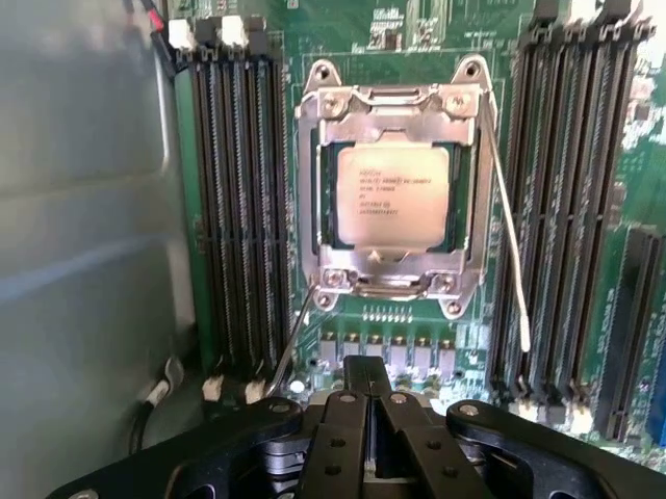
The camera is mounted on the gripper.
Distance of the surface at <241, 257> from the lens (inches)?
Roughly 7.2 in from the viewpoint.
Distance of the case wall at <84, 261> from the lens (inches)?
Roughly 5.2 in from the viewpoint.
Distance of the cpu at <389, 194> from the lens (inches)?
Roughly 6.3 in from the viewpoint.
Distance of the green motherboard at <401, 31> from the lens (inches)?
Roughly 5.9 in from the viewpoint.
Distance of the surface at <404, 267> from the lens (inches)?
Roughly 6.6 in from the viewpoint.
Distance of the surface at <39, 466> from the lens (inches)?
Roughly 4.7 in from the viewpoint.
